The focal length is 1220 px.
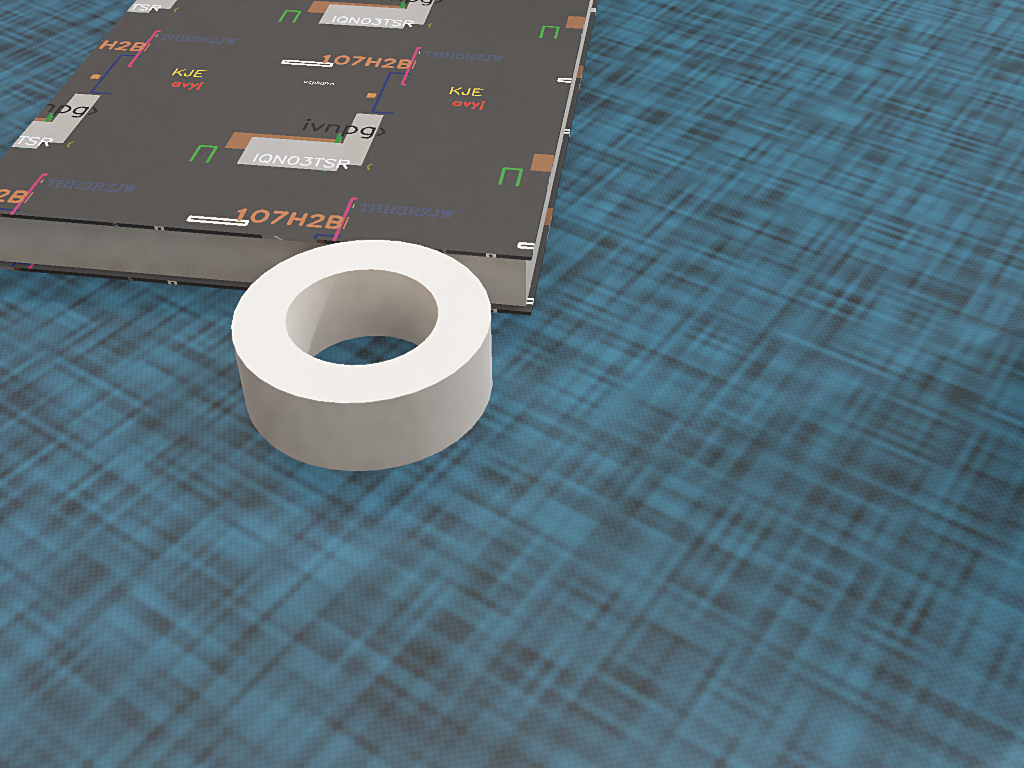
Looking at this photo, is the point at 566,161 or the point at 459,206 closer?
the point at 459,206

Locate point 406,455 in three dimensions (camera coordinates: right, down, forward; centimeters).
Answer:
(-2.1, 1.5, 24.7)

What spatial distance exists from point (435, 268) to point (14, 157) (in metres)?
0.119

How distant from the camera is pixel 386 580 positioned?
22.7 cm

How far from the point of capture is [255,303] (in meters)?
0.258

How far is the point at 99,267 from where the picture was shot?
0.974 feet

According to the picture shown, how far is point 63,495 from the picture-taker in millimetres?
243

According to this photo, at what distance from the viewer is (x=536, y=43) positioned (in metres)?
0.350

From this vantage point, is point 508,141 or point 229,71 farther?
point 229,71

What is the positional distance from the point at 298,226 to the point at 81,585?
0.321 feet

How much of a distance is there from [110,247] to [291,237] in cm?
4.7

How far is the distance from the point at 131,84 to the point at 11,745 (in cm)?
19.5

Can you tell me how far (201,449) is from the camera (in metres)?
0.253

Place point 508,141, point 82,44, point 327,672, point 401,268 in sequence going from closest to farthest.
point 327,672 → point 401,268 → point 508,141 → point 82,44

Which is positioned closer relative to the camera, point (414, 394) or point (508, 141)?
point (414, 394)

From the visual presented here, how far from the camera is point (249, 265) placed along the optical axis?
29.0cm

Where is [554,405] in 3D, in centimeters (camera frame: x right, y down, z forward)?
(0.9, 0.5, 26.2)

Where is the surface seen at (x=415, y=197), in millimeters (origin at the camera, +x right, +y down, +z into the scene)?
(-23, -45, 291)

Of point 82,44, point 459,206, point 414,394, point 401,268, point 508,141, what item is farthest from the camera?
point 82,44

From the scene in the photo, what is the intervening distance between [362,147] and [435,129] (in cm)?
2.0

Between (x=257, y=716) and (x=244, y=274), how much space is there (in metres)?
0.121

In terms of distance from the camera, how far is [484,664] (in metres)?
0.213

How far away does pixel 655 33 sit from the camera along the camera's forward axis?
1.284ft
